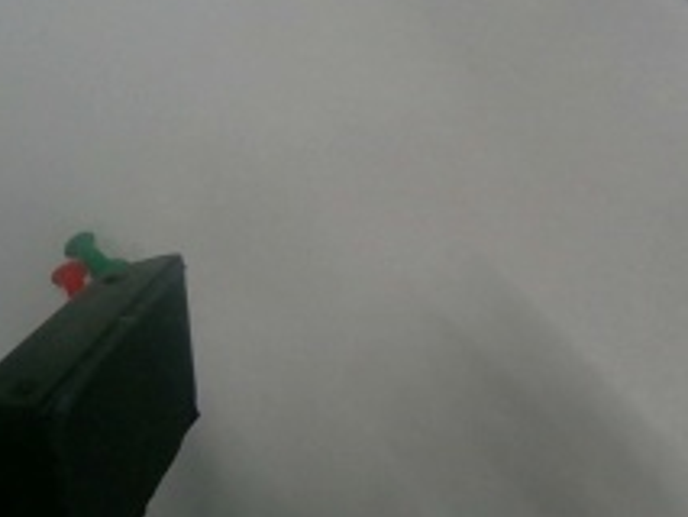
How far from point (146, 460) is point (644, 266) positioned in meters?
0.105

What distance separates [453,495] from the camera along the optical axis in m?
0.133

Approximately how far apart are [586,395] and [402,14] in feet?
0.311

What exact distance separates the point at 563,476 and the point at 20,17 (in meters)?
0.160

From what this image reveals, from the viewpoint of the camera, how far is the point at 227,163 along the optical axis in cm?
15.7

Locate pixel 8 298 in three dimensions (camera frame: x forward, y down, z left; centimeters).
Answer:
(15.4, 0.9, 7.1)

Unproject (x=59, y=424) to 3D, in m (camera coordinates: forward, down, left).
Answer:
(0.064, 0.015, 0.025)

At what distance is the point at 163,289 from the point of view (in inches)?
3.51

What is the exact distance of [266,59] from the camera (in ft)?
0.536

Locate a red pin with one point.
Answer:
[69, 279]

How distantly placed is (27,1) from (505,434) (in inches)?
5.86

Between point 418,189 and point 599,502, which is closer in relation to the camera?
point 599,502

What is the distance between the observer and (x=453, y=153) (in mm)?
152

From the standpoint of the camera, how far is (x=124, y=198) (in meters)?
0.157

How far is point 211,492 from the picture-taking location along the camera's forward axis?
0.138 m

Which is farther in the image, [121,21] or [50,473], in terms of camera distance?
[121,21]

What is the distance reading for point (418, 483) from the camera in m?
0.134

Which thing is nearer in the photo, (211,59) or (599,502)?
(599,502)
